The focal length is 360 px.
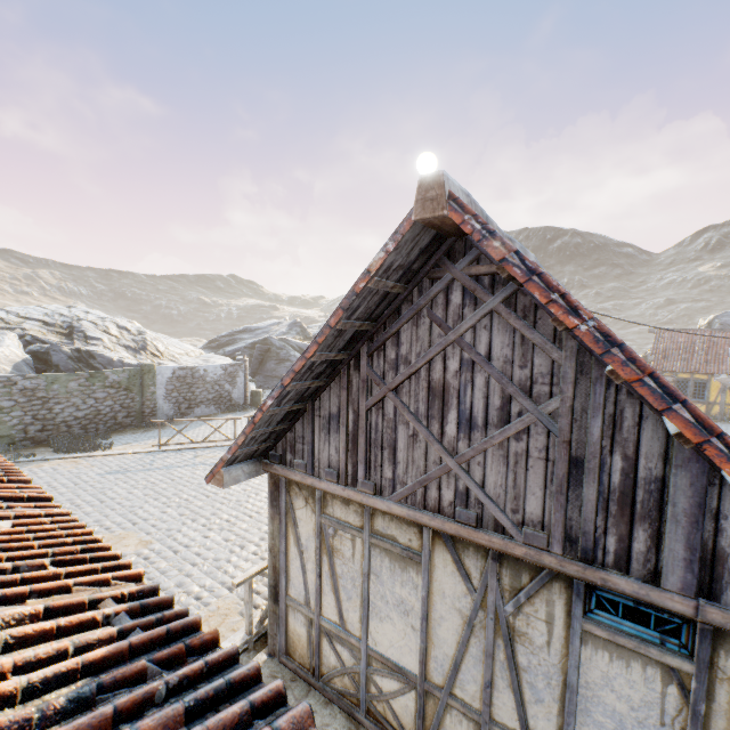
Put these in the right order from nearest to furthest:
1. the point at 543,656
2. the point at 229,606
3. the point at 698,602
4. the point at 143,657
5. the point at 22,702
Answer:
the point at 22,702 → the point at 143,657 → the point at 698,602 → the point at 543,656 → the point at 229,606

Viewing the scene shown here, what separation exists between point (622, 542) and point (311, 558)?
371 cm

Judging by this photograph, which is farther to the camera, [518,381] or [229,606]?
[229,606]

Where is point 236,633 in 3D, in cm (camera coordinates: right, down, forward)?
(-206, 431, 586)

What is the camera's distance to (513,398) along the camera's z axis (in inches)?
123

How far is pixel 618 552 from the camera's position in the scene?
2.74m

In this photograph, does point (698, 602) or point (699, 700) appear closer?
point (698, 602)

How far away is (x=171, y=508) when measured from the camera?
33.1 ft

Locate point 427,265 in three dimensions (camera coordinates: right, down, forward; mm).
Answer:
(589, -946, 3461)

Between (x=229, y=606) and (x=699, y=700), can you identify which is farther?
(x=229, y=606)

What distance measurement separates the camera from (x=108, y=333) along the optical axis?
25.5 meters

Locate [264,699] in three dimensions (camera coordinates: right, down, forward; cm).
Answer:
(-48, 158, 172)

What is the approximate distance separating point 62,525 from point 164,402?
1834cm

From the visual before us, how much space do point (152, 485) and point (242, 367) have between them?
1252 cm

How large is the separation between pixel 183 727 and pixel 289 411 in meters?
2.99

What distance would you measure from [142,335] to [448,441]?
97.3 ft

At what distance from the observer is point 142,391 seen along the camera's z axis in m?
18.6

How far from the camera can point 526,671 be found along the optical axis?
342 centimetres

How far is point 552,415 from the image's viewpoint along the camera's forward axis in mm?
2949

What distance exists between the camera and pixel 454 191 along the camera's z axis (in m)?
2.81

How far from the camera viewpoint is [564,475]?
9.48 feet

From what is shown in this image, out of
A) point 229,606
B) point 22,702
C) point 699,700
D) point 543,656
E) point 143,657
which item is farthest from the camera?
point 229,606

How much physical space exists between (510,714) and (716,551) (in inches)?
102
